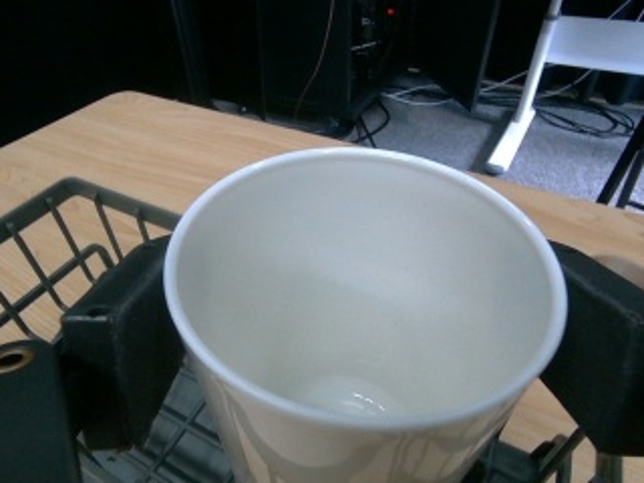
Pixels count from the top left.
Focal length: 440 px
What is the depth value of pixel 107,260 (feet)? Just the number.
0.8

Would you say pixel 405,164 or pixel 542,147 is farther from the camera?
pixel 542,147

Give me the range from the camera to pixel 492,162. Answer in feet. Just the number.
4.5

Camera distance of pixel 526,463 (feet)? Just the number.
0.5

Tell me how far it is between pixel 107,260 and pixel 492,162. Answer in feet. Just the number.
4.4

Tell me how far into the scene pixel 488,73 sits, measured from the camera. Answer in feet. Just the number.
6.0

